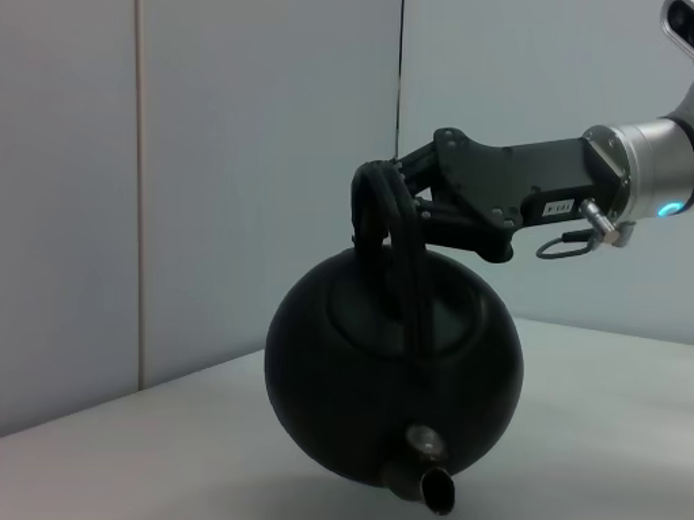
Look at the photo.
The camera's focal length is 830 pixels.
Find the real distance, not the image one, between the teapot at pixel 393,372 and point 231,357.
Around 39.6 centimeters.
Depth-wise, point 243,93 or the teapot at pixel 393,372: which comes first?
The teapot at pixel 393,372.
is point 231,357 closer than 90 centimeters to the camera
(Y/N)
Y.
